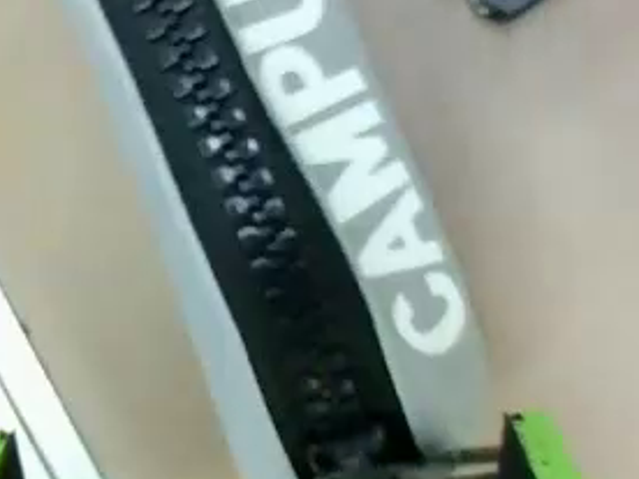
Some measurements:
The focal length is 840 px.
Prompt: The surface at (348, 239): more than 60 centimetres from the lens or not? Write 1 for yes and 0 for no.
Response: 0

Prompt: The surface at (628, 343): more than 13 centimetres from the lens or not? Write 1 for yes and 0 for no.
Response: 1

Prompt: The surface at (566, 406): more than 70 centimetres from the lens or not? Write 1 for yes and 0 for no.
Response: 0

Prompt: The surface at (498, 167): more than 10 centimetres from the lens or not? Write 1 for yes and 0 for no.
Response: 1

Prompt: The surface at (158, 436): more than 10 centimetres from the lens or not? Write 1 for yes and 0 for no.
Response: 1

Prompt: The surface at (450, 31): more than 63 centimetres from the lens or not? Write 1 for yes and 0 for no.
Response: 0

